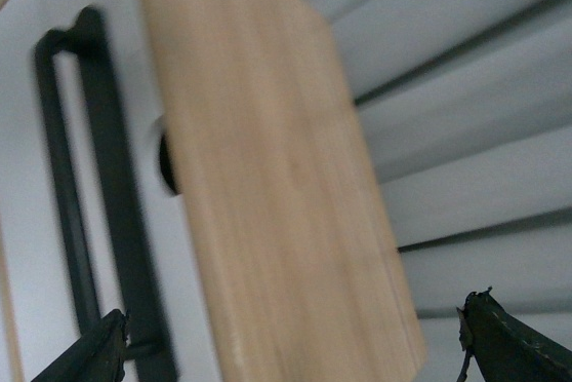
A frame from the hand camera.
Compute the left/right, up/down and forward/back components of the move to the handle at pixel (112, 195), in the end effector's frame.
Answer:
7.4 cm left, 2.2 cm down and 10.6 cm forward.
